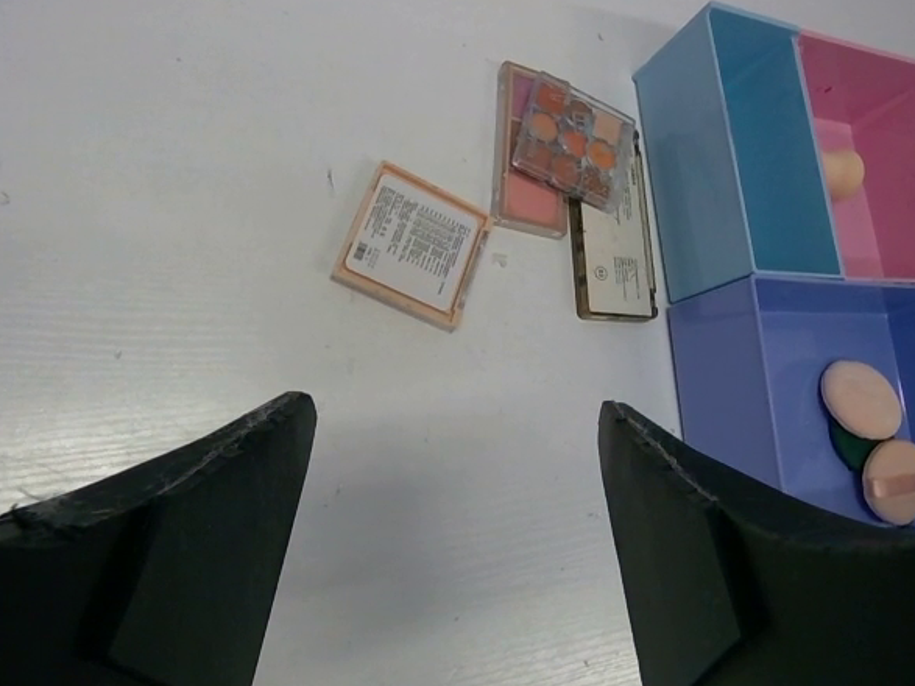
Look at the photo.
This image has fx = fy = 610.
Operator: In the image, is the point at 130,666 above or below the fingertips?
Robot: Below
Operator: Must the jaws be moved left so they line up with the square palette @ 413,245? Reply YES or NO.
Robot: YES
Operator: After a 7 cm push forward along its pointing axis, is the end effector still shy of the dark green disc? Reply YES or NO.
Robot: YES
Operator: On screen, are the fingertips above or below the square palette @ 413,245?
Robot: Below
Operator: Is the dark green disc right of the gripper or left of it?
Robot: Right
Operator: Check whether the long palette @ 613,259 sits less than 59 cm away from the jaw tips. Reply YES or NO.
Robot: YES
